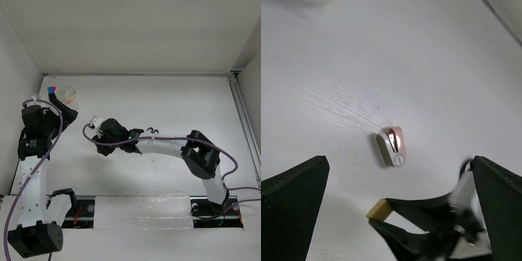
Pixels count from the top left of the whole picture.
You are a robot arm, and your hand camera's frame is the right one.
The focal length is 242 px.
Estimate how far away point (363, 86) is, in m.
0.39
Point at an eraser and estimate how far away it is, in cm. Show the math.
Location: (377, 209)
Edge pixels: (373, 219), (388, 203)
Apparent size = √((388 − 373)² + (219 − 203)²) = 22 px
Actual size ≈ 2.8 cm
Depth = focal length × actual size / apparent size = 242 × 2.8 / 22 = 30.8 cm
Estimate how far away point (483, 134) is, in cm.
56.8
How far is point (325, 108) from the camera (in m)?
0.35
